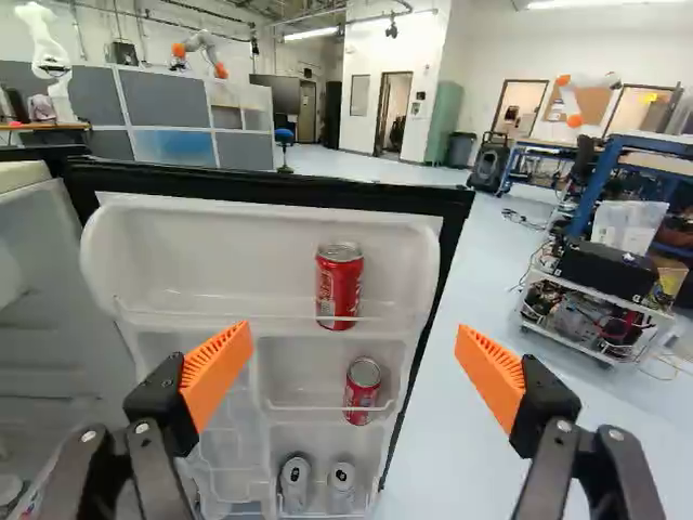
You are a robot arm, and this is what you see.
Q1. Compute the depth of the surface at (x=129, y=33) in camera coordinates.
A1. 218.6 inches.

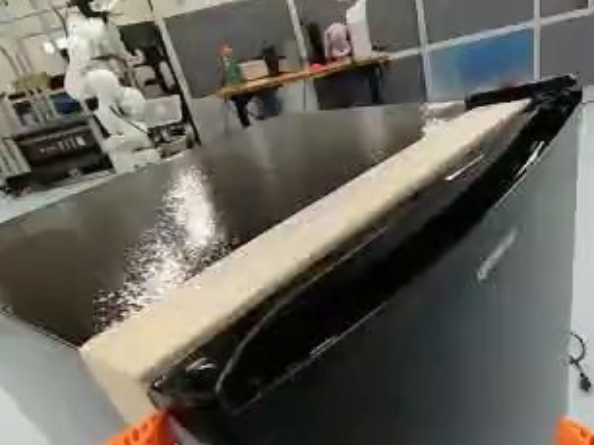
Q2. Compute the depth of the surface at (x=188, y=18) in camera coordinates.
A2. 124.7 inches.

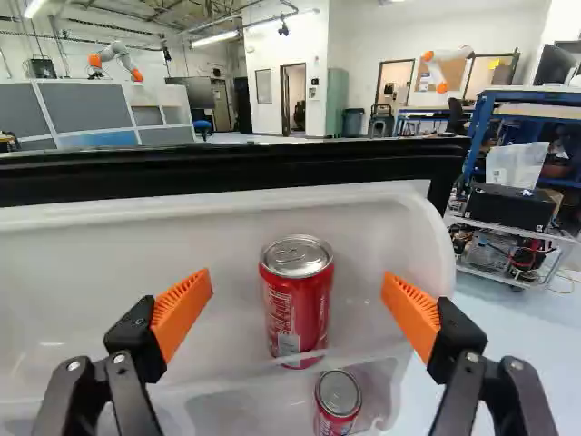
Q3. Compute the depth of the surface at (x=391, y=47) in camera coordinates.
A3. 239.1 inches.

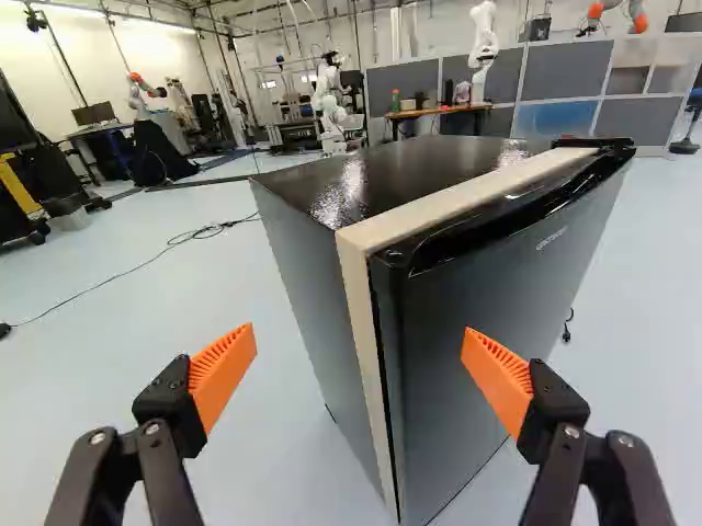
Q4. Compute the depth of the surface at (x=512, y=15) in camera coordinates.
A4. 235.6 inches.

